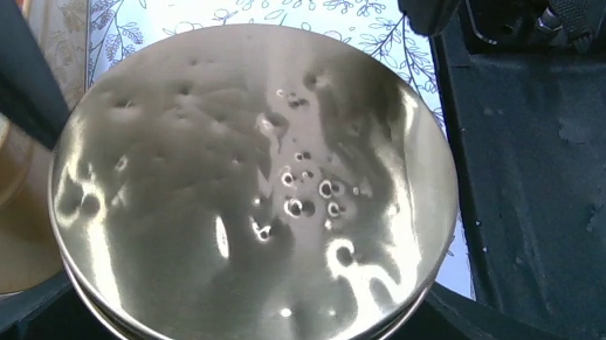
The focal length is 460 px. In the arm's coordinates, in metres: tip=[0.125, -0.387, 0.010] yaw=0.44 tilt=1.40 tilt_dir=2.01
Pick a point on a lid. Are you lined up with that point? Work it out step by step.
Lid: at (253, 185)
Where the gripper would land if lowered straight down: (246, 263)
Error right in the image ≈ 0.000 m
Error up in the image ≈ -0.012 m, after correcting for the viewing angle (in raw pixels, the point is above the landing spot)
Image right, in the arm's axes = (cos(yaw), sin(yaw)) = (cos(0.44), sin(0.44)) = (0.905, 0.426)
Image up, in the arm's axes = (-sin(yaw), cos(yaw)) = (-0.426, 0.905)
Move = error right * image right + error up * image up = 0.000 * (0.905, 0.426) + (-0.012) * (-0.426, 0.905) = (0.005, -0.011) m
Goal = tip + move = (0.125, -0.387) + (0.005, -0.011) = (0.130, -0.398) m
Length of the move = sqrt(0.005^2 + (-0.011)^2) = 0.012 m
Lined up (within 0.02 m)? 0.012 < 0.02, so yes
